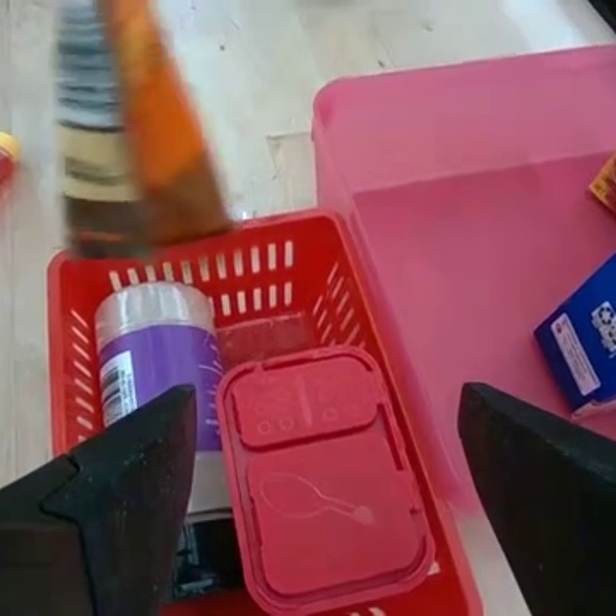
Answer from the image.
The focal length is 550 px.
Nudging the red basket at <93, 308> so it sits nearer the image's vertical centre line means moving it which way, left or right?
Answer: right
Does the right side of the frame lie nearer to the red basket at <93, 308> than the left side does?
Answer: no
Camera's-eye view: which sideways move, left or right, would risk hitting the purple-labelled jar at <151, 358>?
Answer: left
